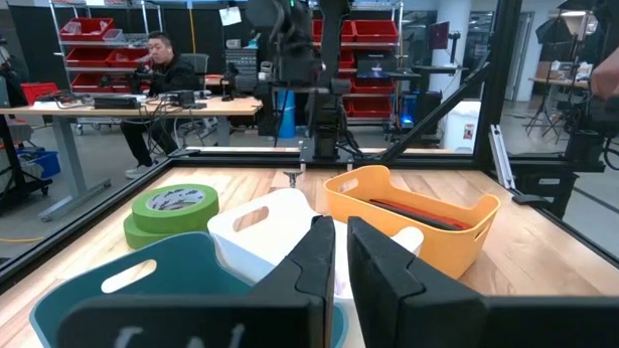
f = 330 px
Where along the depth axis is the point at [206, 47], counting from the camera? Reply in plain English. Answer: The image puts the point at [206, 47] at a depth of 471.2cm.
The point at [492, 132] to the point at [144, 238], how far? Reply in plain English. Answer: Straight-line distance, the point at [492, 132] to the point at [144, 238]: 70.4cm.
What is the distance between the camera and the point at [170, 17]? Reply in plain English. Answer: The point at [170, 17] sits 457.7cm from the camera.
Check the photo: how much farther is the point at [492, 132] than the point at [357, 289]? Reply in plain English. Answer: Behind the point at [357, 289], at a greater camera distance, sits the point at [492, 132], by 61.9cm.
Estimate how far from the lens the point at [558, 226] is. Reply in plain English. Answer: The scene depth at the point at [558, 226] is 50.0cm.
